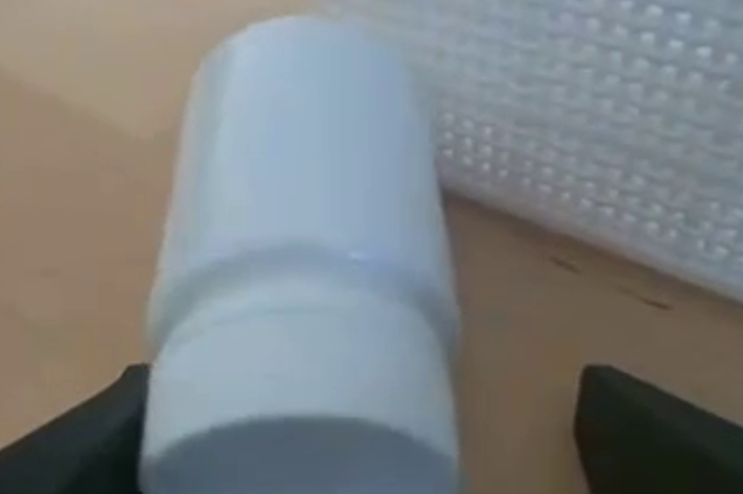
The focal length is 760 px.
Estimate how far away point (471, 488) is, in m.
0.102
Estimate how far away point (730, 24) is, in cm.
9.0
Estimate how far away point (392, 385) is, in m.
0.078
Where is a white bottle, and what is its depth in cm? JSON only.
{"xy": [299, 455], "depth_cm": 7.8}
